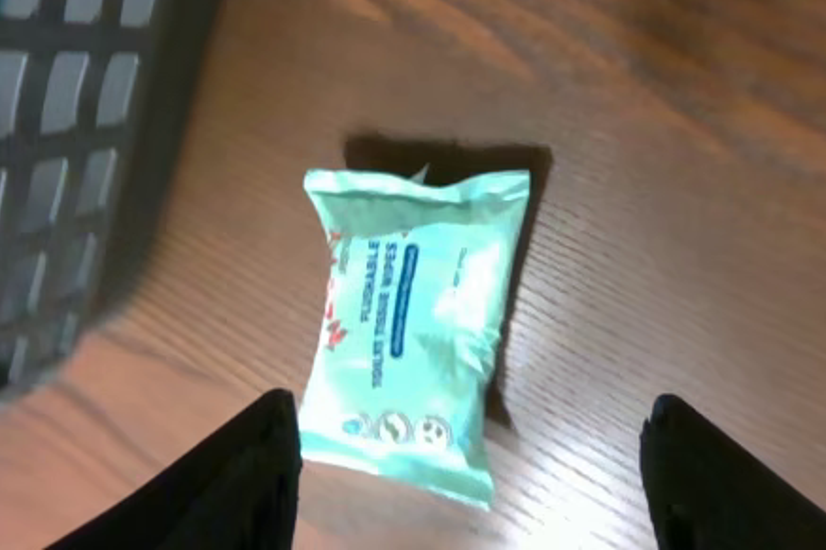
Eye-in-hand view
The left/right displacement of the grey plastic basket at <72, 171> relative to the tool tip is 13.7 cm to the left.
Counting only the direction the gripper points, the grey plastic basket at <72, 171> is ahead of the jaw tips by 12.3 cm.
